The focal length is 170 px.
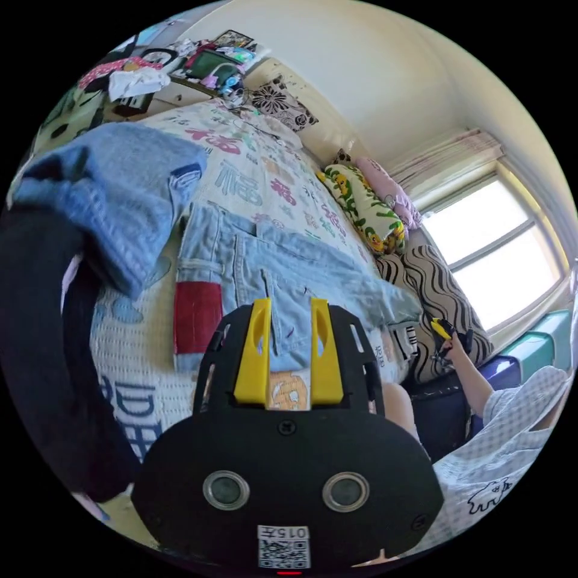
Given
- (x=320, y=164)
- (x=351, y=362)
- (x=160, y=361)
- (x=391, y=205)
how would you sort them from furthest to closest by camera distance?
(x=320, y=164) > (x=391, y=205) > (x=160, y=361) > (x=351, y=362)

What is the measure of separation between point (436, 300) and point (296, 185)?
1177 mm

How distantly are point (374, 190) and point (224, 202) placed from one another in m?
1.389

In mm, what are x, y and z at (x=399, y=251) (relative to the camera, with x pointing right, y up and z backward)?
(960, 384, -1296)

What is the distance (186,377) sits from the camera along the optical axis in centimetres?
15.4

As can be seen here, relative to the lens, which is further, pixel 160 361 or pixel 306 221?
pixel 306 221

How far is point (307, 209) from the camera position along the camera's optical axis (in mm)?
613

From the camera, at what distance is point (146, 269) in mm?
130

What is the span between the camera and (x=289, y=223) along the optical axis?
0.454m

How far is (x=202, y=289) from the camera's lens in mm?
198

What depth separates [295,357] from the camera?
26.7cm

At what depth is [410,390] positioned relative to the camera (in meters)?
0.772

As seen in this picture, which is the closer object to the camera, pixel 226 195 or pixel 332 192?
pixel 226 195

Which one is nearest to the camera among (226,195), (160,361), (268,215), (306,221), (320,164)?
(160,361)

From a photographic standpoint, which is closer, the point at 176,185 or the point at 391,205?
the point at 176,185

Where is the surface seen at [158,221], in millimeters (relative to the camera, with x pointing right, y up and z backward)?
(-150, 83, -143)

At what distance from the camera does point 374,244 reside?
1.222m

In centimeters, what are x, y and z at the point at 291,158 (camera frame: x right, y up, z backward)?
(-0.3, 89.5, -89.0)

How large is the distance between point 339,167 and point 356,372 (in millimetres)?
1674

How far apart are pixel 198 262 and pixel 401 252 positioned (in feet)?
5.172

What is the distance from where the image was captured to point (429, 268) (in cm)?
103.5

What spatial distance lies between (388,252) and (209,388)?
1.599 m

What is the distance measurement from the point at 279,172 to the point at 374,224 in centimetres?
83.6
